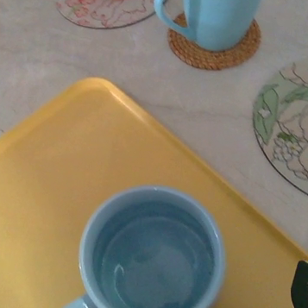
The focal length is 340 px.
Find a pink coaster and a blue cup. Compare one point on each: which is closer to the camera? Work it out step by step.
Pink coaster: at (100, 12), depth: about 45.2 cm
Blue cup: at (151, 259), depth: about 28.6 cm
Comparison: 28.6 < 45.2
Closer: blue cup
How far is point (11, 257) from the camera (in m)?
0.308
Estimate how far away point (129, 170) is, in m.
0.333
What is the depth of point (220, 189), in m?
0.309
